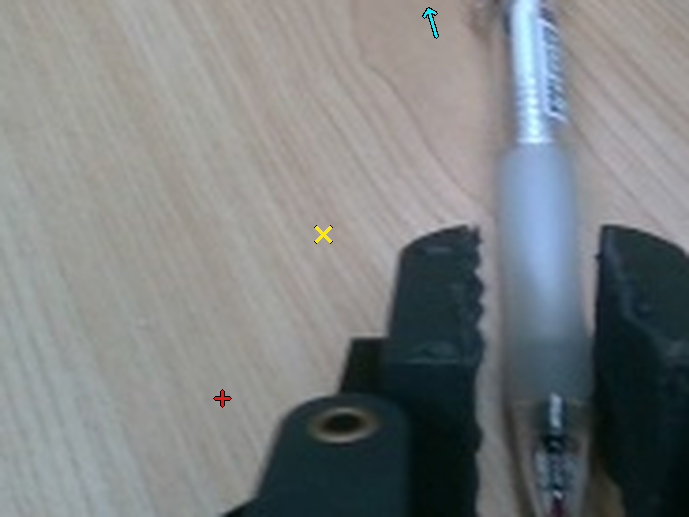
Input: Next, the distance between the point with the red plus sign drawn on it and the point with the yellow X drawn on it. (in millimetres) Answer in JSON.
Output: {"value_mm": 29}
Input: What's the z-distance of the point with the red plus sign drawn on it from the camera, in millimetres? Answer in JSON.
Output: {"value_mm": 117}
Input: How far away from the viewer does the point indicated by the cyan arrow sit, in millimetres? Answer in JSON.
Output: {"value_mm": 149}
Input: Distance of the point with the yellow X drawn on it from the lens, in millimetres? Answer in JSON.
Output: {"value_mm": 128}
